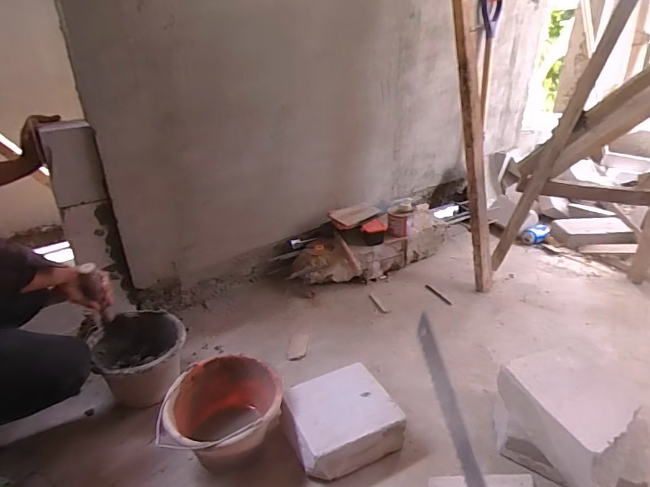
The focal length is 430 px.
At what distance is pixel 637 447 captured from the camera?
32.71 inches

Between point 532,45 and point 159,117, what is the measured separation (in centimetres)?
176.3

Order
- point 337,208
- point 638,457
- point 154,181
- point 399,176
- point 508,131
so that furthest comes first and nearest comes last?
point 508,131
point 399,176
point 337,208
point 154,181
point 638,457

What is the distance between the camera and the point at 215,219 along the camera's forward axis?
1402mm

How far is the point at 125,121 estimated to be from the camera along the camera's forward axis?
1150mm

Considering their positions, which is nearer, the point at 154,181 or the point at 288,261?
the point at 154,181

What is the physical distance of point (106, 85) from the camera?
1.101 meters

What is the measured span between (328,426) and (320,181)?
2.908 ft

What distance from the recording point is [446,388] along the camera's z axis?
577mm

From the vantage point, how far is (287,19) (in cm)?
127.6

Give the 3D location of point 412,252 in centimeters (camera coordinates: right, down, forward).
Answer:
(33.5, 3.5, 163.3)

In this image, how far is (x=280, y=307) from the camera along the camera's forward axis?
142.2 centimetres

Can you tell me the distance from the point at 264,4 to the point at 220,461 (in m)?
1.187

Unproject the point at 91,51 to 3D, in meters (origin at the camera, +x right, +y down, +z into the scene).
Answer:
(-0.585, -0.481, 1.074)

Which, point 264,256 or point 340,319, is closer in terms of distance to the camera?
point 340,319

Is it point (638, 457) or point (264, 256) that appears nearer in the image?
point (638, 457)

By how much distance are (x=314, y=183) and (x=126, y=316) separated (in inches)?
29.47

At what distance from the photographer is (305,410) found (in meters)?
0.944

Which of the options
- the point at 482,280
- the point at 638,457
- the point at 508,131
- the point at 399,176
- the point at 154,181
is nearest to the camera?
the point at 638,457

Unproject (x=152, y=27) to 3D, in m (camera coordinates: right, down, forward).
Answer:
(-0.454, -0.569, 1.130)

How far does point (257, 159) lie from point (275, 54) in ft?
1.071

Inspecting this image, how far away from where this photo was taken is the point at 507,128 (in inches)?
85.13

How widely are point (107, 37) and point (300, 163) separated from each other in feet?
2.176
